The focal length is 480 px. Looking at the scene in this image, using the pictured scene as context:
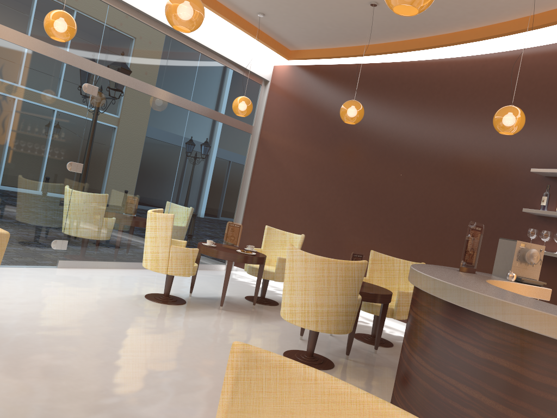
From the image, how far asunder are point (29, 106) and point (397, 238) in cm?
500

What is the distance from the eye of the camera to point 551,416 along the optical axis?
2.10m

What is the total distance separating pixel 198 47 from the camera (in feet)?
24.1

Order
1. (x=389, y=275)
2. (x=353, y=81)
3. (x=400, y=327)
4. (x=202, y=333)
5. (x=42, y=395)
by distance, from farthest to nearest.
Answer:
(x=353, y=81) → (x=400, y=327) → (x=389, y=275) → (x=202, y=333) → (x=42, y=395)

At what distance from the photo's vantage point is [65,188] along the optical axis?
604 cm

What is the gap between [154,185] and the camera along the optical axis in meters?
7.14

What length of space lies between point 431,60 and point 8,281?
6.04 metres

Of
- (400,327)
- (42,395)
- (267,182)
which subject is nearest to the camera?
(42,395)

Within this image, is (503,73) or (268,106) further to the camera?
(268,106)

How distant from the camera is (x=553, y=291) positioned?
5096 mm

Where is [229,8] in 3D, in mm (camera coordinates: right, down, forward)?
(-708, -2913, 7011)

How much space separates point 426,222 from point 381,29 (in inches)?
108

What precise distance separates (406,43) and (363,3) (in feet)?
3.84

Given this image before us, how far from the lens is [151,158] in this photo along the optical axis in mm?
7013

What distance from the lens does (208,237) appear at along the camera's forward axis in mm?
8236

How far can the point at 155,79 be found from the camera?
685cm

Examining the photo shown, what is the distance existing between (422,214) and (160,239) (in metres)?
3.56

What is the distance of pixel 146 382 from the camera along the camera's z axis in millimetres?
3219

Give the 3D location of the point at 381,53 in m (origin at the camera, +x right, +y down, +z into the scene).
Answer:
(1.53, -2.32, 7.19)

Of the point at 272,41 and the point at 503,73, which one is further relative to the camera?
the point at 272,41

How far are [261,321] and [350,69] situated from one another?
4.41 meters

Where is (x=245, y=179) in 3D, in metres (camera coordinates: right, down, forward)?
(-0.60, -0.53, 8.74)

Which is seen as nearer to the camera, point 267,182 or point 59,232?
point 59,232
